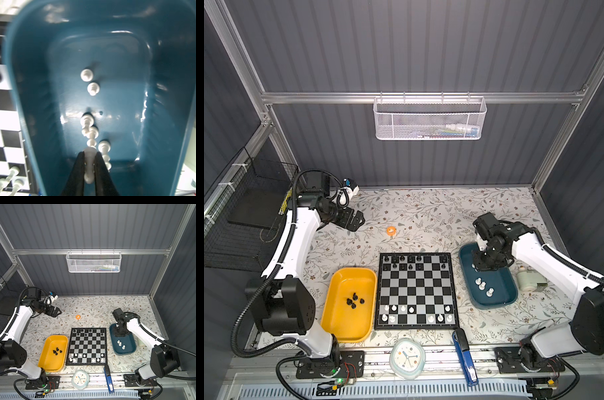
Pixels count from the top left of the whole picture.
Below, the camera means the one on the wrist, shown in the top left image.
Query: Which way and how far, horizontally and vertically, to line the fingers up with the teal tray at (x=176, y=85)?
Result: 0.088 meters to the right / 0.047 meters up
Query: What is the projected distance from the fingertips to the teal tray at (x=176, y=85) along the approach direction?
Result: 0.039 meters
